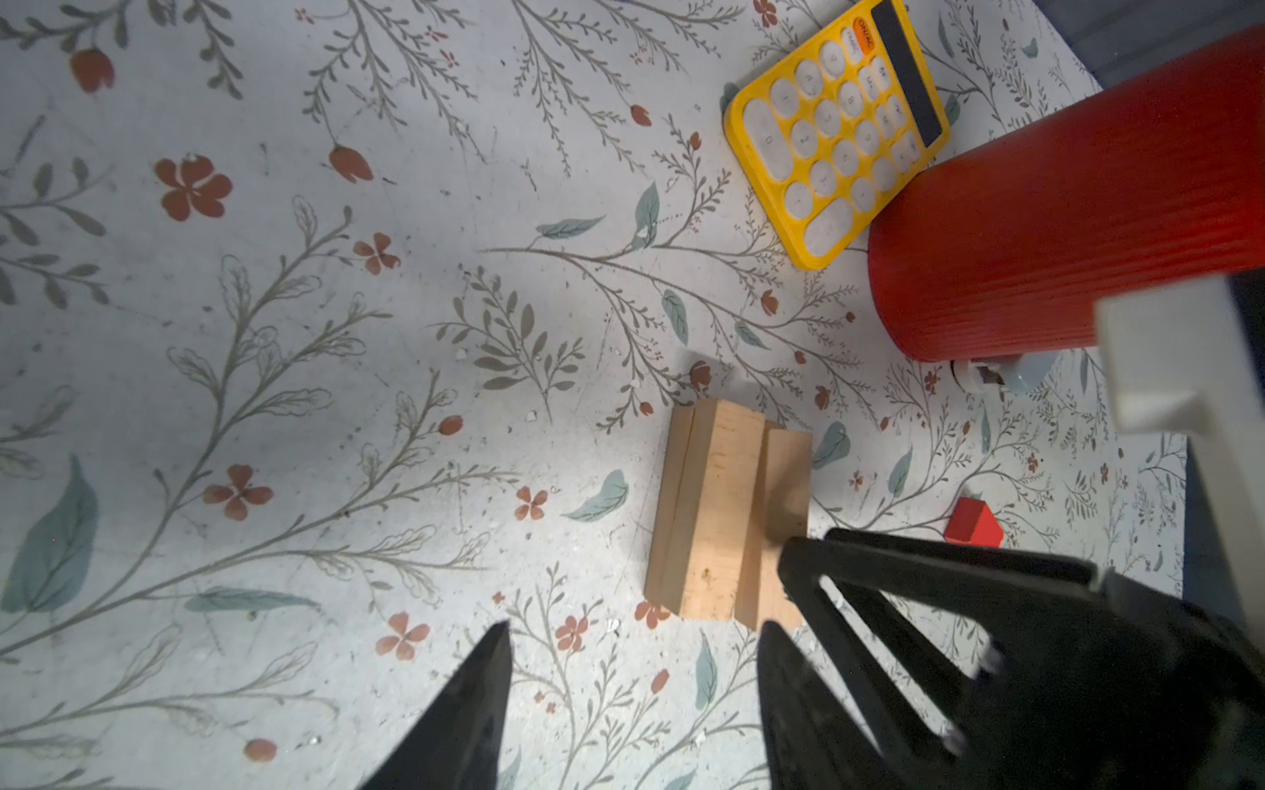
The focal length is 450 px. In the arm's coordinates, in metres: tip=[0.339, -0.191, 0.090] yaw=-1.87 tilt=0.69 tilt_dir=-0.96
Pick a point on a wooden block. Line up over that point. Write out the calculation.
Wooden block: at (784, 478)
Going straight down, the gripper lands at: (532, 557)
Gap right in the picture ≈ 0.094 m
Gap up in the picture ≈ 0.025 m
Picture right, in the arm's axes = (cos(yaw), sin(yaw)) = (cos(-1.87), sin(-1.87)) = (-0.295, -0.956)
Picture up, in the arm's axes = (-sin(yaw), cos(yaw)) = (0.956, -0.295)
Move = gap right × picture right + gap up × picture up = 0.094 × (-0.295, -0.956) + 0.025 × (0.956, -0.295) = (-0.004, -0.097) m
New position = tip + move = (0.339, -0.191) + (-0.004, -0.097) = (0.335, -0.288) m
Distance to move = √((-0.004)² + (-0.097)²) = 0.097 m
Lined up to begin with (within 0.02 m)? 0.097 ≥ 0.02, so no
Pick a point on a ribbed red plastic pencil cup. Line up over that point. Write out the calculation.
Ribbed red plastic pencil cup: at (1113, 199)
Going straight down, the gripper lands at: (532, 557)
Gap right in the picture ≈ 0.189 m
Gap up in the picture ≈ 0.123 m
Picture right, in the arm's axes = (cos(yaw), sin(yaw)) = (cos(-1.87), sin(-1.87)) = (-0.295, -0.956)
Picture up, in the arm's axes = (-sin(yaw), cos(yaw)) = (0.956, -0.295)
Move = gap right × picture right + gap up × picture up = 0.189 × (-0.295, -0.956) + 0.123 × (0.956, -0.295) = (0.062, -0.217) m
New position = tip + move = (0.339, -0.191) + (0.062, -0.217) = (0.401, -0.408) m
Distance to move = √(0.062² + (-0.217)²) = 0.226 m
Lined up to begin with (within 0.02 m)? 0.226 ≥ 0.02, so no
